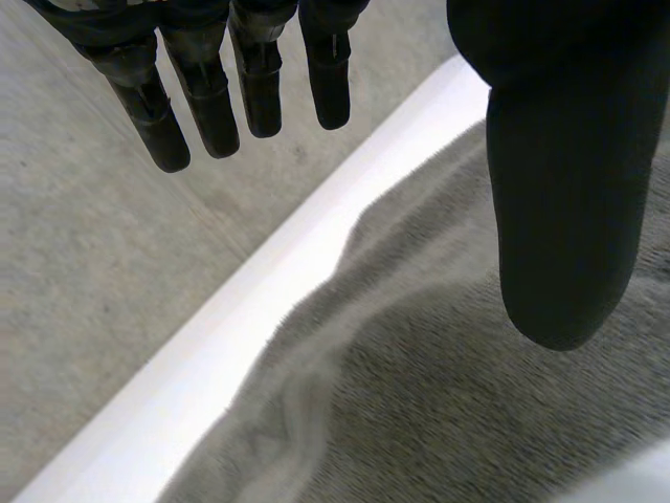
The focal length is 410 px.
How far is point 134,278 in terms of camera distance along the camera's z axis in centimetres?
63.2

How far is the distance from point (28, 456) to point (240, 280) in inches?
14.72

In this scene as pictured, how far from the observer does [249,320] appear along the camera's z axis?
49.2cm

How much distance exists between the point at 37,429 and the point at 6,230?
11.02 inches

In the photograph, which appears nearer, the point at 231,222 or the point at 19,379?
the point at 19,379

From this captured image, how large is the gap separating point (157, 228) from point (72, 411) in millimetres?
292

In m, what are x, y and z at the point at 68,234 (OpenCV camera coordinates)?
(-0.387, -0.030, 0.589)

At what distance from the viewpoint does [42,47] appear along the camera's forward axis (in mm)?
574

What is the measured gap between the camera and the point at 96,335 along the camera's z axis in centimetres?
60.6

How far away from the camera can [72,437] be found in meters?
0.588

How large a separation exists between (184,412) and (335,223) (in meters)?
0.291

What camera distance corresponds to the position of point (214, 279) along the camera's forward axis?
69.3cm

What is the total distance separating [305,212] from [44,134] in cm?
39.6

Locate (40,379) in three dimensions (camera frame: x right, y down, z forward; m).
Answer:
(-0.416, 0.176, 0.572)

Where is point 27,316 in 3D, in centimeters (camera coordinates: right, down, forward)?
(-42.8, 8.6, 56.5)

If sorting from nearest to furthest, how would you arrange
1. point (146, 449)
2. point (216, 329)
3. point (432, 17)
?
point (146, 449) < point (216, 329) < point (432, 17)

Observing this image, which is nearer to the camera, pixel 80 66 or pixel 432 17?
pixel 80 66

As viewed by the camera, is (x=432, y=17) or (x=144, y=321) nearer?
(x=144, y=321)

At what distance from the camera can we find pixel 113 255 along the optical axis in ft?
2.027

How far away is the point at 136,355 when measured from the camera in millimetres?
633

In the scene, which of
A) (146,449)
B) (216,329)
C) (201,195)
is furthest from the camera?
(201,195)

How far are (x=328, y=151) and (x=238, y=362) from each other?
50.1 cm

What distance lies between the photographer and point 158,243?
650 millimetres
